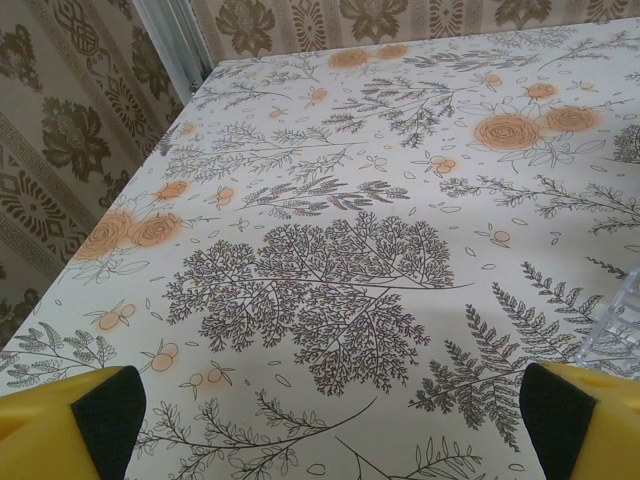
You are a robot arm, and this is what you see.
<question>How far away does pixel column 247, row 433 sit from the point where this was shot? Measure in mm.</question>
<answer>Pixel column 247, row 433 lies at roughly 161 mm from the camera.</answer>
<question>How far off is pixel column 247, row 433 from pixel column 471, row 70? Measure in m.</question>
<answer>Between pixel column 471, row 70 and pixel column 247, row 433, the distance is 0.309 m.</answer>
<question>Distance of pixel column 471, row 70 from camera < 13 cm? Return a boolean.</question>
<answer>false</answer>
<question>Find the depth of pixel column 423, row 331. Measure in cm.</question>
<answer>The camera sees pixel column 423, row 331 at a depth of 17.6 cm.</answer>
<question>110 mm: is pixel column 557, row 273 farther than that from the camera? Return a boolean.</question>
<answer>true</answer>
